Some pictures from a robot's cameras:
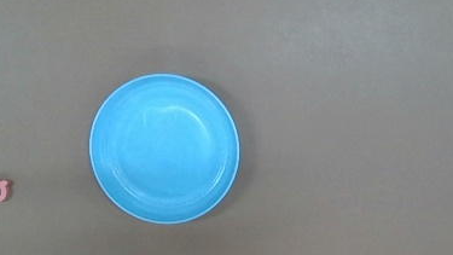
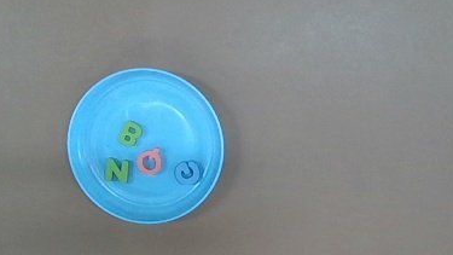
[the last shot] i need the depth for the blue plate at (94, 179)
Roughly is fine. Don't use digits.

Sixty-one centimetres.

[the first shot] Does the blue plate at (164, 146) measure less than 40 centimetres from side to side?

Yes.

